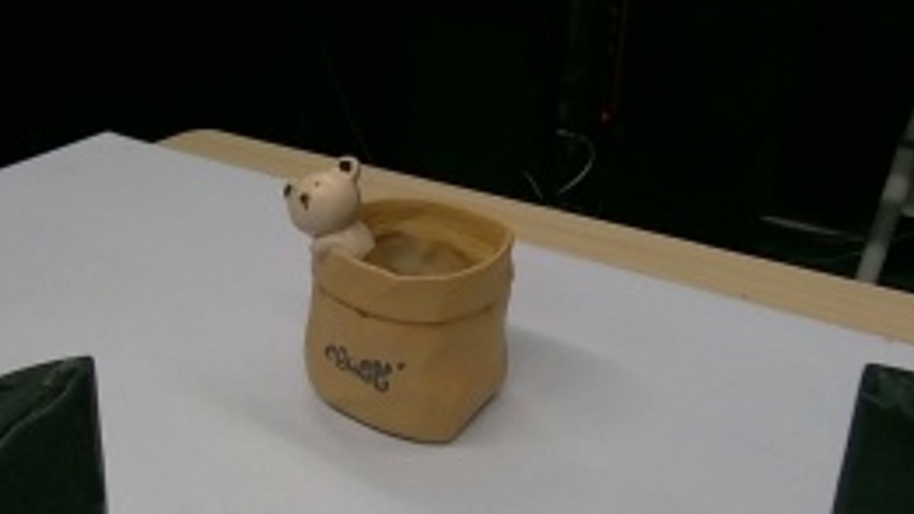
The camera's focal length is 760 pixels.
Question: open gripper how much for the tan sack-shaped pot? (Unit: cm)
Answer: 7.6 cm

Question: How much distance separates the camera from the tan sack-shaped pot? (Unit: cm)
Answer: 27.7 cm

